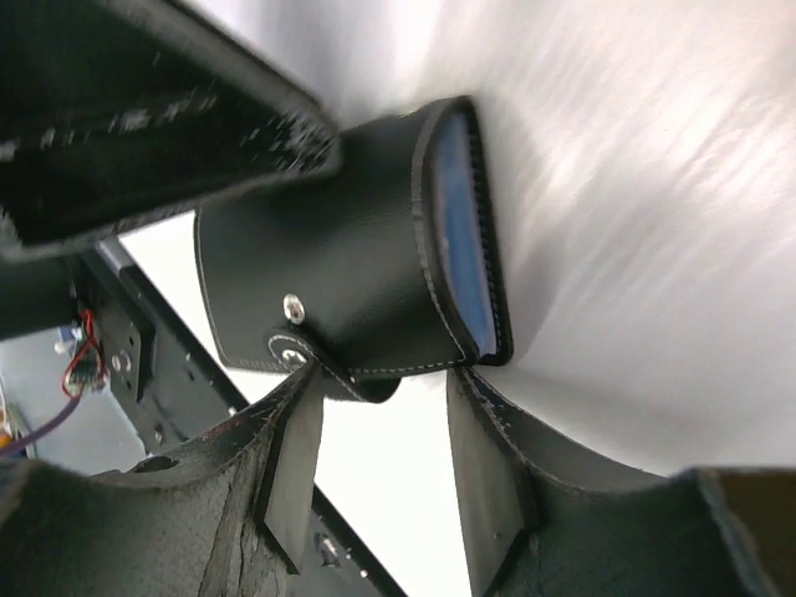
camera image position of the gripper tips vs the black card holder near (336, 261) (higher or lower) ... lower
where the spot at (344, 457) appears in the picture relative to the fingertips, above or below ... below
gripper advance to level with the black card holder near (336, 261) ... 0.015 meters
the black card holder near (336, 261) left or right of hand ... left
